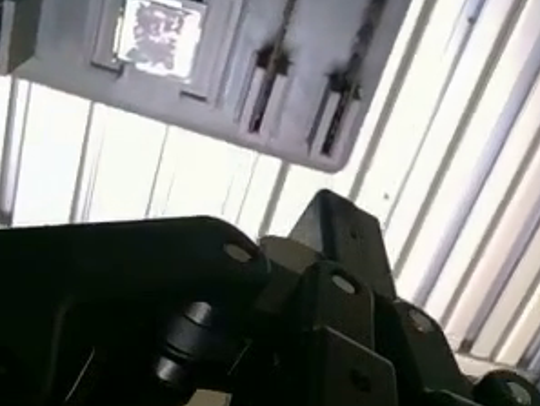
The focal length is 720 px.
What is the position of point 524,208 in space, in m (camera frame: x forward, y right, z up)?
(0.383, 0.138, -0.003)

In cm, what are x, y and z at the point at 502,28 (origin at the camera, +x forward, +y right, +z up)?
(34.2, 11.1, 8.3)

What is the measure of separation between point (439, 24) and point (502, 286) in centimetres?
15.6

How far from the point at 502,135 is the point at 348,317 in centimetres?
28.5

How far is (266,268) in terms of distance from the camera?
11.1cm

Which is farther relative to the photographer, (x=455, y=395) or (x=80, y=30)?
(x=80, y=30)

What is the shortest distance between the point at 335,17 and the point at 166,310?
10.25 inches

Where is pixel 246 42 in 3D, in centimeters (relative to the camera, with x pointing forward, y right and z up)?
(34.2, -1.1, 7.4)

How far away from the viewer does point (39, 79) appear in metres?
0.359

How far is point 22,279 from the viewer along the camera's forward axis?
0.086 metres

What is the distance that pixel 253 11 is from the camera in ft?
1.106

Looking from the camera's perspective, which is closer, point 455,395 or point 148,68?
point 455,395

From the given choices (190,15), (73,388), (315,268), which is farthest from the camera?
(190,15)

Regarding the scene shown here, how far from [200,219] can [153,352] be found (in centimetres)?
2.3

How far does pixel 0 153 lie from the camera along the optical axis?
0.385 metres

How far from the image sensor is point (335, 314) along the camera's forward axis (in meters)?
0.107

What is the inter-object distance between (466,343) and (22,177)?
270 mm

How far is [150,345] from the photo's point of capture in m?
0.102

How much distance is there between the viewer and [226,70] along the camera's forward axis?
34.6 centimetres

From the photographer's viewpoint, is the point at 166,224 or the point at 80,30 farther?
the point at 80,30

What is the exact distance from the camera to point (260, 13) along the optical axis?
33.7 centimetres

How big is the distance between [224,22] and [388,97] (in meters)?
0.089

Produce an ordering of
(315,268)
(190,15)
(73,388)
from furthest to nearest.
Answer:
(190,15), (315,268), (73,388)
